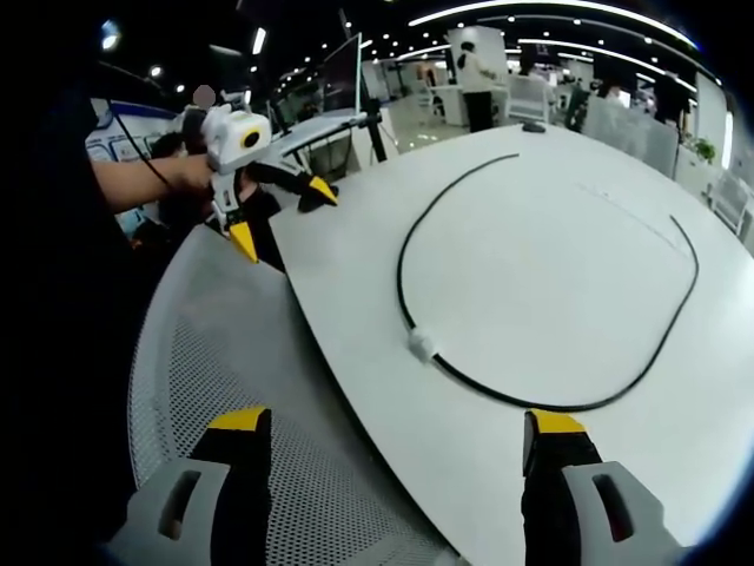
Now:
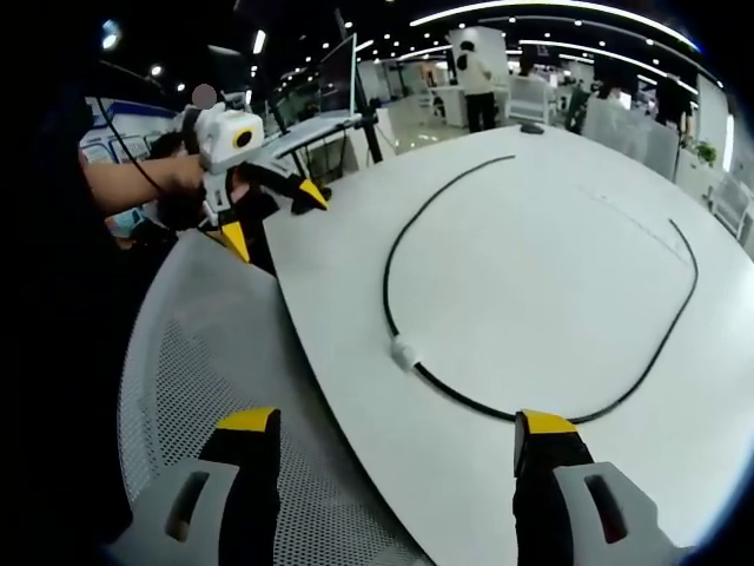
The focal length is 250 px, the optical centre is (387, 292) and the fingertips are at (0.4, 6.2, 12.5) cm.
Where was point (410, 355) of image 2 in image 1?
[428, 347]
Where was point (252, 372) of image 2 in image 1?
[266, 368]
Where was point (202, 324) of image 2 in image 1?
[213, 322]
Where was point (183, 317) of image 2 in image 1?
[193, 314]
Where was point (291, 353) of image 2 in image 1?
[304, 349]
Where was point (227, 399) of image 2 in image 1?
[243, 396]
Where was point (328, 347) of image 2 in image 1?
[343, 341]
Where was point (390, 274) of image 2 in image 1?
[403, 269]
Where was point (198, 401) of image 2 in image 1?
[213, 398]
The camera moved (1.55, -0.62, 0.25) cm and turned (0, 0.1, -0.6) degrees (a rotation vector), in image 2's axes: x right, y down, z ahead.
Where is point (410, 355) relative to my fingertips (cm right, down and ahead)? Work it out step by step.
In image 1: (428, 347)
Lens distortion: small
Without the rotation = (428, 347) rotated by (0, -0.1, 0.6) degrees = (427, 347)
Disparity in x = 427 − 410 = 17 px
Pixels from centre = 427 − 387 = 40 px
Depth = (focal length × move right − pixels from centre × move ahead) ÷ disparity = (250 × 1.55 − 40 × 0.25) ÷ 17 = (387.5 − 10) ÷ 17 = 377.5 ÷ 17 = 22.2 cm
Right of the camera = (x − centre x) × depth ÷ focal length = (410 − 387) × 22.2 ÷ 250 = 2.0 cm
Down from the camera = (y − centre y) × depth ÷ focal length = (355 − 292) × 22.2 ÷ 250 = 5.6 cm
From the fingertips = (right, down, depth) − fingertips = (2.0, 5.6, 22.2) − (0.4, 6.2, 12.5) = (1.6, -0.6, 9.7) cm
Is that point where the fingertips would close? no
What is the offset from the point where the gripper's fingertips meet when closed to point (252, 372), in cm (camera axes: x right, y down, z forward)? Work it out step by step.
In image 1: (266, 368)
Lens distortion: too large to triangulate
Estimated depth ≈ 22.3 cm
Right of the camera ≈ -14.1 cm
Down from the camera ≈ 8.3 cm
From the fingertips = (right, down, depth) − fingertips = (-14.1, 8.3, 22.3) − (0.4, 6.2, 12.5) = (-14.5, 2.1, 9.8) cm
Is that point where the fingertips would close? no
